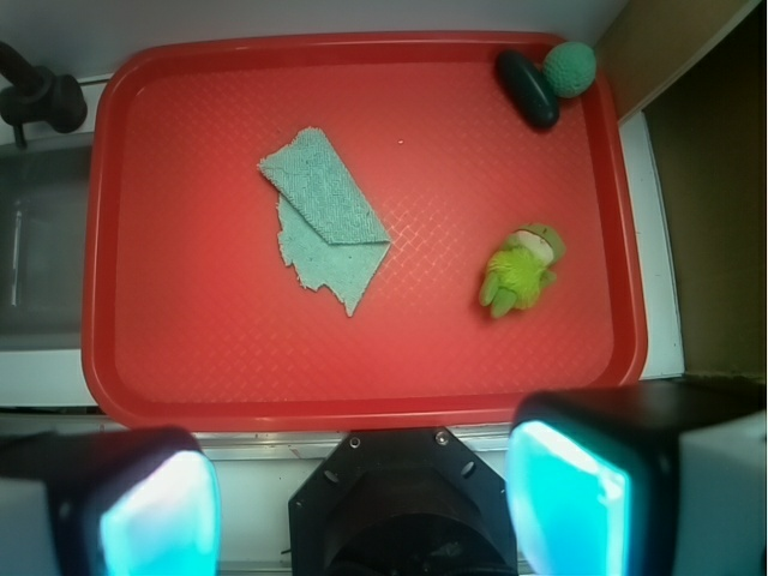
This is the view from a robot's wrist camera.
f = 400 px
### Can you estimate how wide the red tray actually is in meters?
0.421

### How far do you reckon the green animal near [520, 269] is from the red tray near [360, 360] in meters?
0.134

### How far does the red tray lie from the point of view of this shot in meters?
0.299

